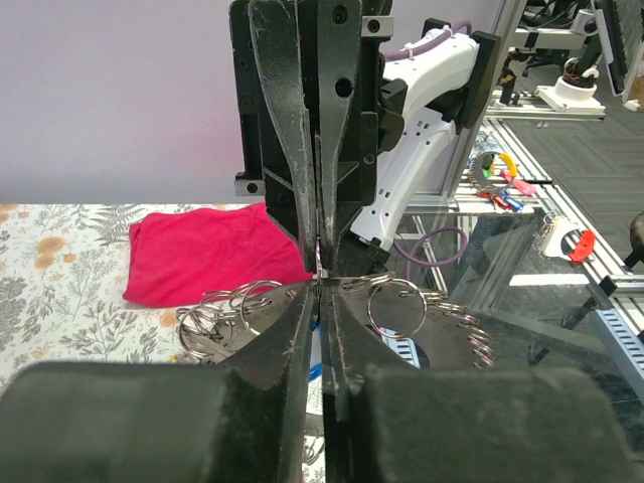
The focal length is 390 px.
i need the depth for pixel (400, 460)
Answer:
2.9 cm
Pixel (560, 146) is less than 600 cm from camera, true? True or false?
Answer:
true
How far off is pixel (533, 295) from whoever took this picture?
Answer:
72.7 cm
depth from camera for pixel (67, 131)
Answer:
72.3 cm
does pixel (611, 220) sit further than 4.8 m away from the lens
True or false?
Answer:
false
